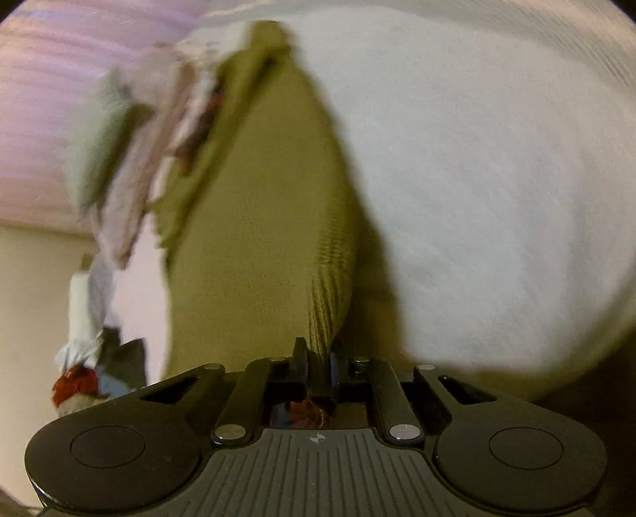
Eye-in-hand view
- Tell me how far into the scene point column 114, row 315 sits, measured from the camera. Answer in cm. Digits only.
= 100.3
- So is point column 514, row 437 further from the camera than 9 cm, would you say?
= nope
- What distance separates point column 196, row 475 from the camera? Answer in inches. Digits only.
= 1.7
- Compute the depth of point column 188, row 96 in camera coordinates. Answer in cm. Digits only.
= 66.9
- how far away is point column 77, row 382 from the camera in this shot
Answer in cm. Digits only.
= 71.5
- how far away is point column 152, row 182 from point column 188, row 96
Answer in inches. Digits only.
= 11.2
